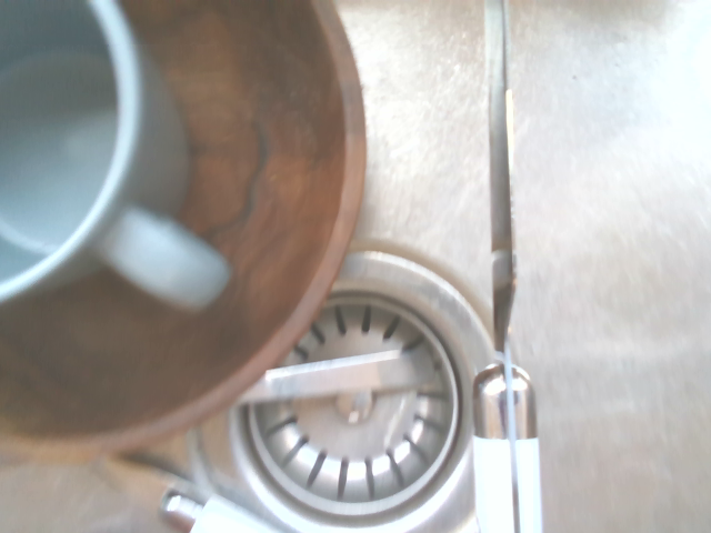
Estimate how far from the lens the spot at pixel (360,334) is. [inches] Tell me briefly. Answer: It's about 9.6 in away.
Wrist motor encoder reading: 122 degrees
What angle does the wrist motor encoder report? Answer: The wrist motor encoder reports 122 degrees.
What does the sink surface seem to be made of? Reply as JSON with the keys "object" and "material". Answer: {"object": "sink surface", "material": "metal"}
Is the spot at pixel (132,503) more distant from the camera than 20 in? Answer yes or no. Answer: No.
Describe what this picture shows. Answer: A metal sink with a drain strainer holds a brown wooden bowl with a grey-blue mug in it, along with white-handled utensils.
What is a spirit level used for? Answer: A spirit level is used to check whether a surface is perfectly horizontal or vertical.
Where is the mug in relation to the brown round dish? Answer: The mug is in the brown round dish.
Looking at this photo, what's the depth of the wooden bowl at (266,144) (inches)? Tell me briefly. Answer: 9.0 in, roughly.
